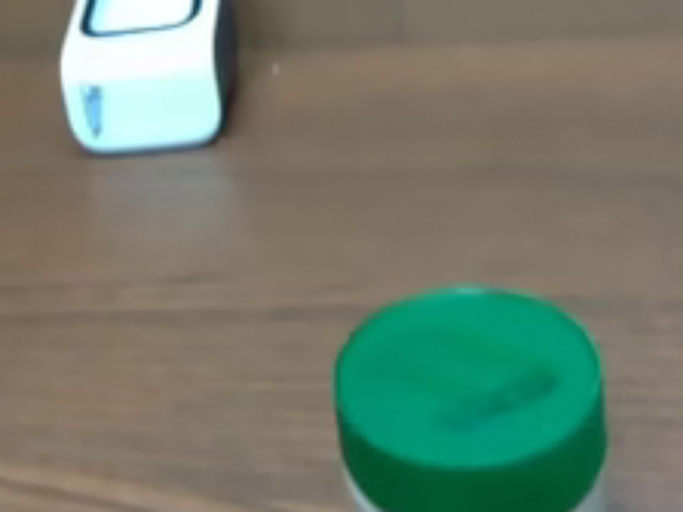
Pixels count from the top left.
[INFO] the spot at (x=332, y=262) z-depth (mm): 444
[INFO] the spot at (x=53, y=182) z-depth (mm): 544
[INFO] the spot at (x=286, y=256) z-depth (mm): 453
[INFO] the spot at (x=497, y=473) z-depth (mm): 231
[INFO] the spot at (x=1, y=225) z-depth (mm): 513
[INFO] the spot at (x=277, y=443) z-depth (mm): 358
